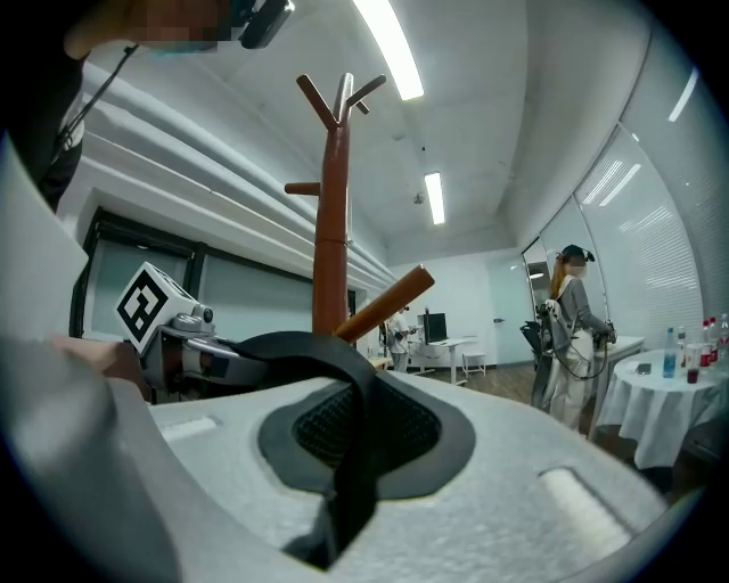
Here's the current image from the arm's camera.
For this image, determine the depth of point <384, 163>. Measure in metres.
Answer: Looks like 2.26 meters.
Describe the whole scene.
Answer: A wooden coat stand with several pegs rises in the middle of a white room lit by ceiling lights, behind a grey item with a black strap. On the left are a white cube with a black-and-white marker and part of a person leaning in. On the right, a person wearing a dark cap and a backpack-like device stands near a table with a white cloth and bottles.
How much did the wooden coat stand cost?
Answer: The photo doesn't show what the coat stand cost, so I can't tell.
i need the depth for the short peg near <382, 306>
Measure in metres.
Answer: 0.12 meters from the camera.
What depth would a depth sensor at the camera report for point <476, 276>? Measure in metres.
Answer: 3.43 meters.
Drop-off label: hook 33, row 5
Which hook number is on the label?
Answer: Hook 33
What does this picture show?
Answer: It shows a fisheye view of a bright room with a reddish-brown wooden coat stand, a grey item with a black strap close to the camera, and people in the background.
